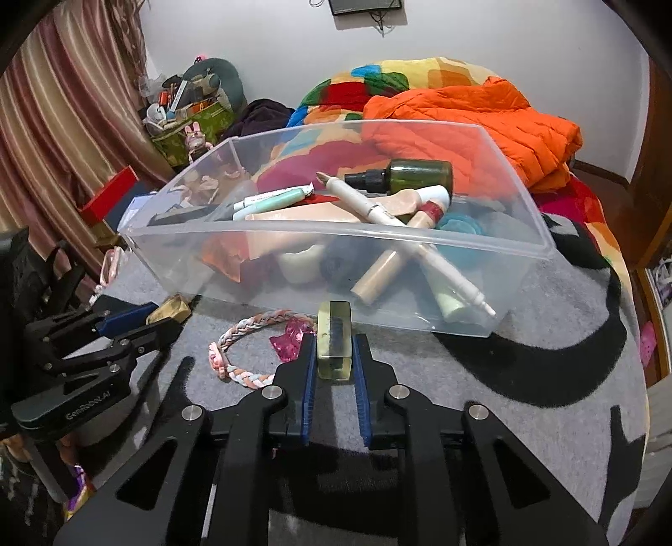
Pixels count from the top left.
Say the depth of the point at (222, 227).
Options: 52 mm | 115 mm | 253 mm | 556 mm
115 mm
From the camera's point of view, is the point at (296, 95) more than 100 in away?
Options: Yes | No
No
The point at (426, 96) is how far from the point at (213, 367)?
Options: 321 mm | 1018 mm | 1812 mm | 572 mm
572 mm
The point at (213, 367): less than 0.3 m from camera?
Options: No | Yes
Yes
